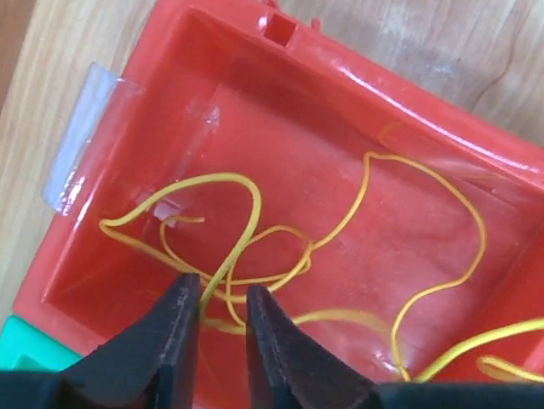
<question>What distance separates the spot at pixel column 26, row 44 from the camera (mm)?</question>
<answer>229</answer>
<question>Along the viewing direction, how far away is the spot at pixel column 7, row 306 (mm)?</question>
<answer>247</answer>
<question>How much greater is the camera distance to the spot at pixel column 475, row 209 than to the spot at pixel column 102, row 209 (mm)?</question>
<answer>56</answer>
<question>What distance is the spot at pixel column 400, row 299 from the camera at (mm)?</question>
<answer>227</answer>
